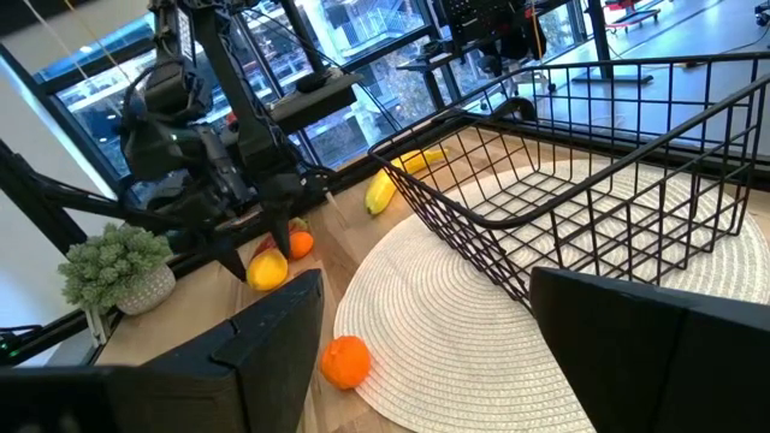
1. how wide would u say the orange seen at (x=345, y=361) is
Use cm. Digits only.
4
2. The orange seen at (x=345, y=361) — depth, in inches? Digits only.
12
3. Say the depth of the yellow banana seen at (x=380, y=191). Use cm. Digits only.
61
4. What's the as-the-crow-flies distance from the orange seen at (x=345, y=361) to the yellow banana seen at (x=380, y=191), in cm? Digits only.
33
